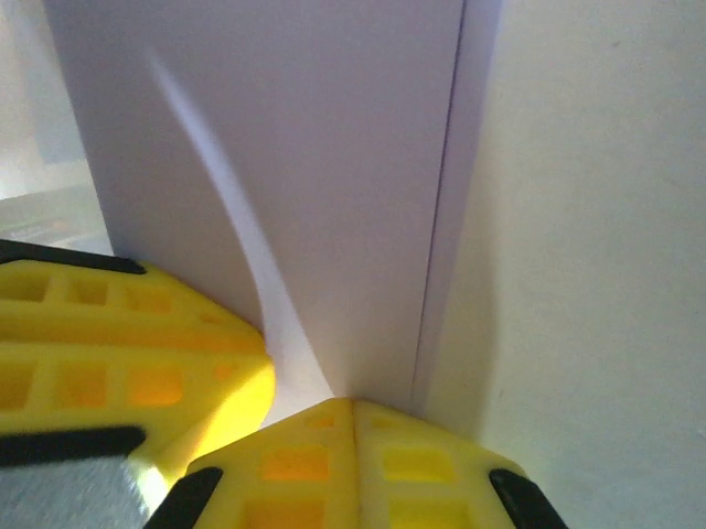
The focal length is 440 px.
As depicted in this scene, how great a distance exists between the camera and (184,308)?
101 millimetres

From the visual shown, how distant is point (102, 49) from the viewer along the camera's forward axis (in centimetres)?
9.7

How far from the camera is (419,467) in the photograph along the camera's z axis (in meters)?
0.072

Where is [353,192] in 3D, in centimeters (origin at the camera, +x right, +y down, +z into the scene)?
(0.0, -1.2, 7.1)

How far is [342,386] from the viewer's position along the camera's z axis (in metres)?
0.091

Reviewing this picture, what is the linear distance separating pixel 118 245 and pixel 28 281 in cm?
3.9

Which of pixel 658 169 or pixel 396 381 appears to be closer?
pixel 658 169

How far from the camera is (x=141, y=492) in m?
0.068

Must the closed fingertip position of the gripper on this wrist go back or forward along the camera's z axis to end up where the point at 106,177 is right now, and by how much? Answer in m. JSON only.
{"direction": "forward", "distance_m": 0.028}

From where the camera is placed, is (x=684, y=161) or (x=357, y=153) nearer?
(x=684, y=161)

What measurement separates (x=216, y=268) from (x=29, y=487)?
55mm

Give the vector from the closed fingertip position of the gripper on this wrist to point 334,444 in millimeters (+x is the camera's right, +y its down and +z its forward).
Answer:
(-4, -4, -24)

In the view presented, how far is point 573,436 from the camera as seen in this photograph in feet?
0.199

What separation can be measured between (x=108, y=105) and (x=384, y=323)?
89 millimetres

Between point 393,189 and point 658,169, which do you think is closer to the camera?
point 658,169

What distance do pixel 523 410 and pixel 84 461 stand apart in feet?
0.214

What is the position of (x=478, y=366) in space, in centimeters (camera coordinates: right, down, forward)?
(2.0, 1.6, 6.7)

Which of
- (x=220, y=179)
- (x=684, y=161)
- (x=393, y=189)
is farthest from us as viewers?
(x=220, y=179)

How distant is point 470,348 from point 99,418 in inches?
2.34

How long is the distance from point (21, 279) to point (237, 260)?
0.044 metres

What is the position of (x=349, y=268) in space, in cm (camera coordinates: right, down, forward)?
(0.0, 0.1, 7.8)

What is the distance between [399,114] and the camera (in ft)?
0.197

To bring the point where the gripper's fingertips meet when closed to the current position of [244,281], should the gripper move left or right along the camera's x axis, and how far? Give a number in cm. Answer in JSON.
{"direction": "left", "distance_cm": 2.6}

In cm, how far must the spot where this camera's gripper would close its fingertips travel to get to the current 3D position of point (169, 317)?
4.7

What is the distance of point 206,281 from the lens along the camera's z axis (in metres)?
0.109

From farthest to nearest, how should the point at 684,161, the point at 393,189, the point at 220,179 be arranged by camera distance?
the point at 220,179 > the point at 393,189 > the point at 684,161

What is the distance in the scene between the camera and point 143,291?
0.101 meters
